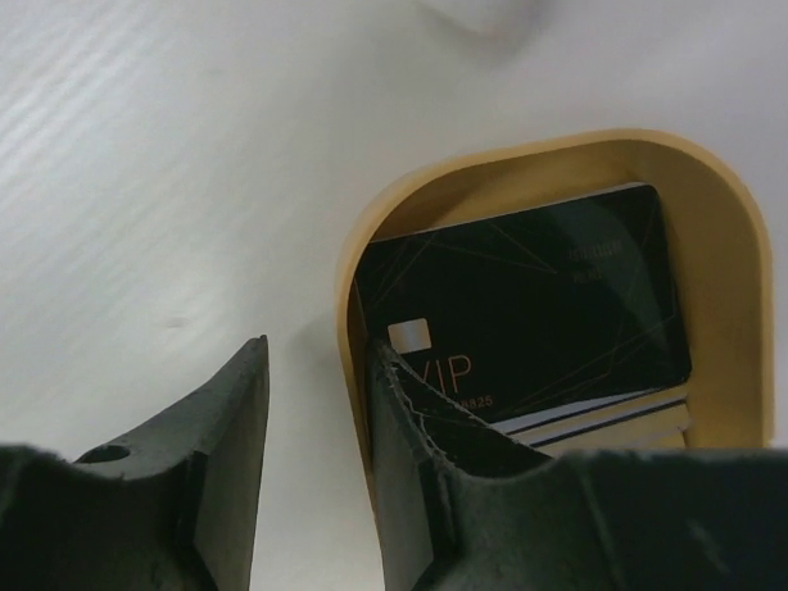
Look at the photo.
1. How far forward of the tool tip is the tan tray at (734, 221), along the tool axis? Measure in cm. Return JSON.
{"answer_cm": 3.1}
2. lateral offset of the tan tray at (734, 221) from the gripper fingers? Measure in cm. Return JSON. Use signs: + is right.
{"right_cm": 11.9}
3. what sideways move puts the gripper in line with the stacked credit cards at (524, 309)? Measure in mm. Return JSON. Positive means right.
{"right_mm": 61}
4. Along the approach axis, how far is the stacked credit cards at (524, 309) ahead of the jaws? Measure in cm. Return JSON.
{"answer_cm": 1.5}
